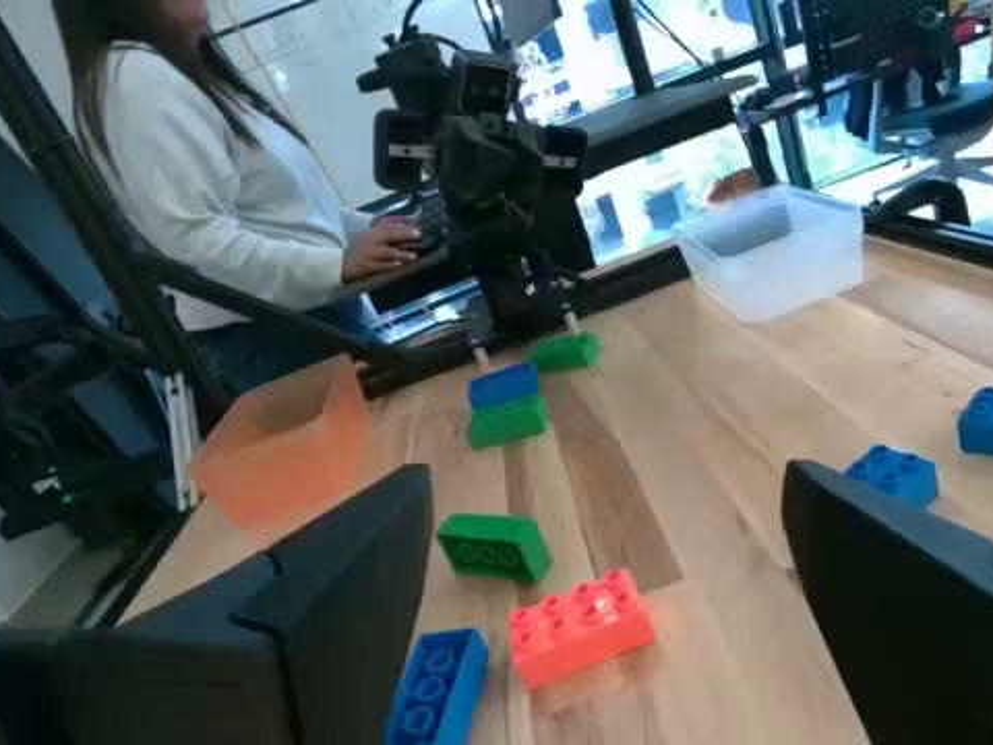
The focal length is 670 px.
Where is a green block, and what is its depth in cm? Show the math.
Location: (493, 545)
Edge pixels: (490, 576), (498, 516)
Size in pixels = √((498 − 490)² + (576 − 516)²) = 61 px
Actual size ≈ 3.6 cm
Depth = focal length × actual size / size in pixels = 670 × 3.6 / 61 = 39.5 cm
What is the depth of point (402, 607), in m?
0.092
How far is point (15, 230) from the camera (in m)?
2.537
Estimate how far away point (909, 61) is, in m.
2.232
